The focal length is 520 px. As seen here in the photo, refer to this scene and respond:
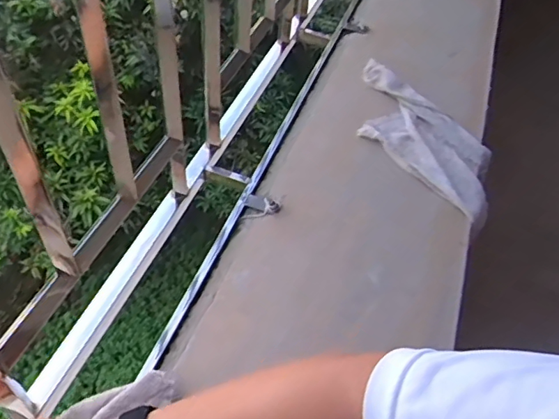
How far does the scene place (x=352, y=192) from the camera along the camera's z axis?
0.731 meters

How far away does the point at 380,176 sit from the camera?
29.40 inches

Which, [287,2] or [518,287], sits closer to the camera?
[287,2]

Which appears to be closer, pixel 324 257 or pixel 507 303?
pixel 324 257

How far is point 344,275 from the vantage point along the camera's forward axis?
626mm

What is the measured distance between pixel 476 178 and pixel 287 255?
31.3 cm

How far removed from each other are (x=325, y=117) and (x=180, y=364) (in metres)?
0.464

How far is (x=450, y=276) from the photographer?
2.080 feet

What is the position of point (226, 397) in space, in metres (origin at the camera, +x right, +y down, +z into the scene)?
(-0.036, 0.127, 0.351)

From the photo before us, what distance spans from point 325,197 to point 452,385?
0.445 meters

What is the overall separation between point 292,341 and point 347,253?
0.138 meters

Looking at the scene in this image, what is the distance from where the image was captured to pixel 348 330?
22.81 inches

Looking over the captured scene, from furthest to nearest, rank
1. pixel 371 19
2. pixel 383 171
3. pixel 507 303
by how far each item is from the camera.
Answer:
pixel 507 303
pixel 371 19
pixel 383 171

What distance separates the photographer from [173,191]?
683mm

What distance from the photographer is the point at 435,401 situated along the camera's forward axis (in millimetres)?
295

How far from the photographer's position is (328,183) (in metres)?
0.734

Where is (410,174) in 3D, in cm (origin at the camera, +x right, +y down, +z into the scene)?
(18.7, -5.0, 74.3)

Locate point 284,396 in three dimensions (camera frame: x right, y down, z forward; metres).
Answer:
(0.003, 0.121, 0.336)

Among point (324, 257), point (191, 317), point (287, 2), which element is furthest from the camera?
point (287, 2)

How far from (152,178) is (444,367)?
0.419 m

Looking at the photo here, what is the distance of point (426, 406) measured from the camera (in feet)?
0.972

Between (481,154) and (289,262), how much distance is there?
1.194ft
